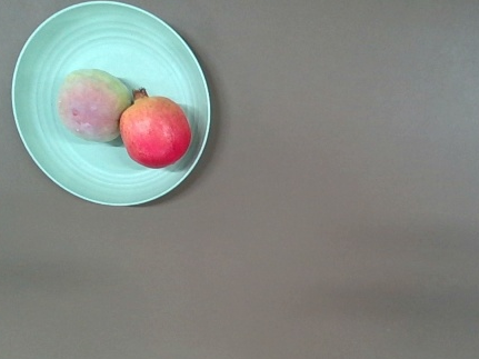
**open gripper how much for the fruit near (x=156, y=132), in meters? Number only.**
0.073

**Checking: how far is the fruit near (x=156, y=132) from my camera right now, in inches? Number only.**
17.9

